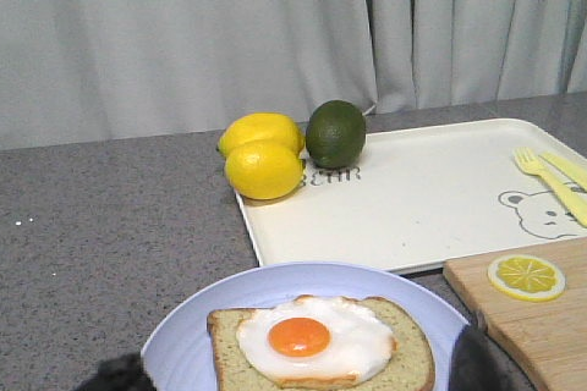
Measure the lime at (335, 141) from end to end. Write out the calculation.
Real size ~ 7.2 cm
Opposite edges: (335, 100), (335, 168)
Size in the image = 168 - 100 = 68 px
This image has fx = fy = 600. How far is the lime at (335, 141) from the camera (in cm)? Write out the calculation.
Distance from the camera = focal length * real size / size in the image = 600 * 7.2 / 68 = 63.5 cm
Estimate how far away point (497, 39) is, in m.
0.792
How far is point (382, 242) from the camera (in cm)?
54.3
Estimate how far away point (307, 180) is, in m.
0.644
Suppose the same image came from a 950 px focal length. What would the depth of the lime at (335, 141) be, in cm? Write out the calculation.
Distance from the camera = focal length * real size / size in the image = 950 * 7.2 / 68 = 100.6 cm
